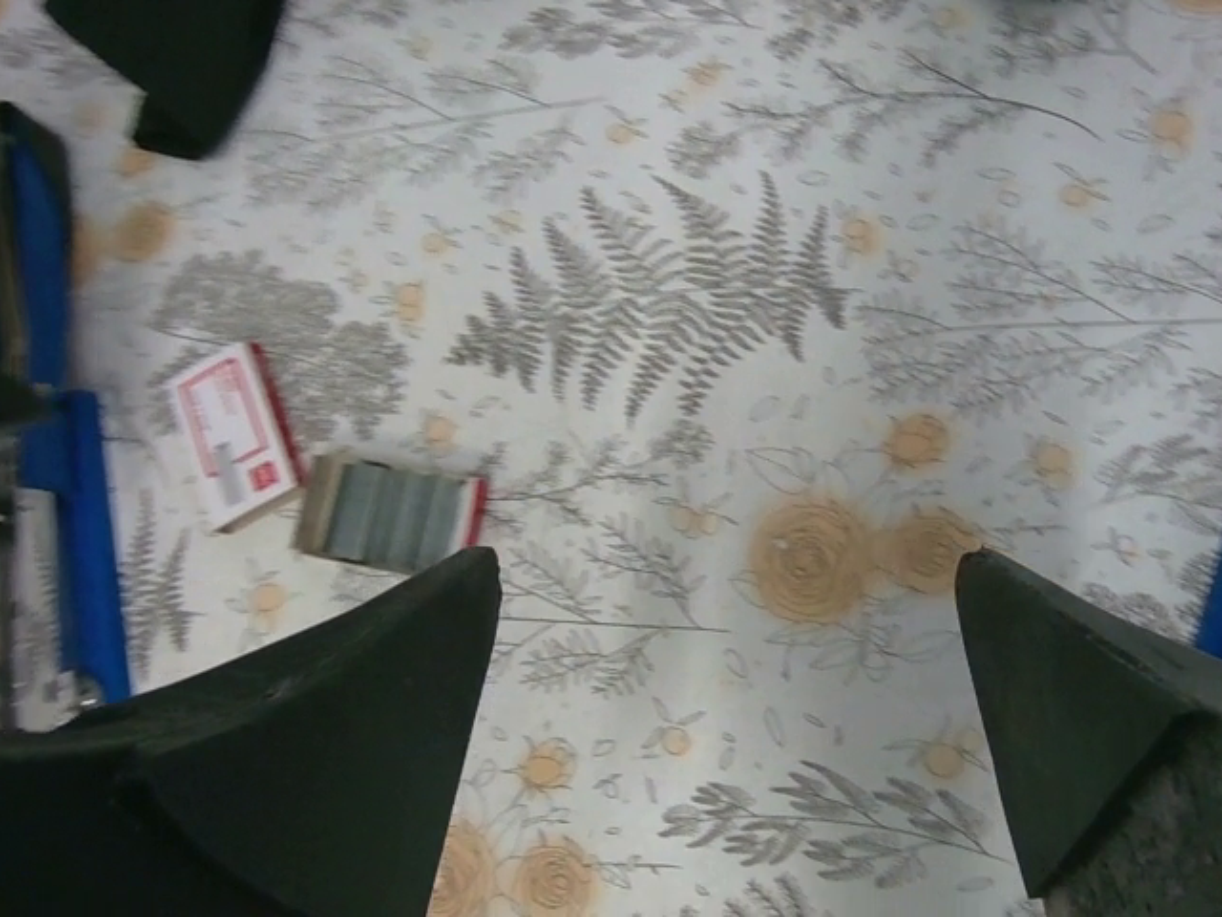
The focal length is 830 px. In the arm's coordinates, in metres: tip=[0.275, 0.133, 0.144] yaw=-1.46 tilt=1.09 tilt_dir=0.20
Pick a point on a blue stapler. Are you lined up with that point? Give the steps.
Blue stapler: pixel (46, 457)
Spot straight below the gripper: (805, 604)
Gap right in the image ~ -0.302 m
Gap up in the image ~ 0.060 m
Image right, in the arm's axes = (cos(yaw), sin(yaw)) = (cos(-1.46), sin(-1.46)) = (0.111, -0.994)
Image up, in the arm's axes = (-sin(yaw), cos(yaw)) = (0.994, 0.111)
Move = gap right * image right + gap up * image up = -0.302 * (0.111, -0.994) + 0.060 * (0.994, 0.111) = (0.026, 0.307) m
Target = tip + move = (0.275, 0.133) + (0.026, 0.307) = (0.301, 0.440) m
Distance to move = sqrt(0.026**2 + 0.307**2) = 0.308 m
Lined up (within 0.02 m)? 0.308 >= 0.02, so no
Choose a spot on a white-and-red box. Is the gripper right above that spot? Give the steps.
White-and-red box: pixel (220, 392)
Spot straight below the gripper: (805, 604)
Gap right in the image ~ -0.231 m
Gap up in the image ~ 0.085 m
Image right, in the arm's axes = (cos(yaw), sin(yaw)) = (cos(-1.46), sin(-1.46)) = (0.111, -0.994)
Image up, in the arm's axes = (-sin(yaw), cos(yaw)) = (0.994, 0.111)
Move = gap right * image right + gap up * image up = -0.231 * (0.111, -0.994) + 0.085 * (0.994, 0.111) = (0.059, 0.239) m
Target = tip + move = (0.275, 0.133) + (0.059, 0.239) = (0.334, 0.372) m
Distance to move = sqrt(0.059**2 + 0.239**2) = 0.246 m
Lined up (within 0.02 m)? 0.246 >= 0.02, so no
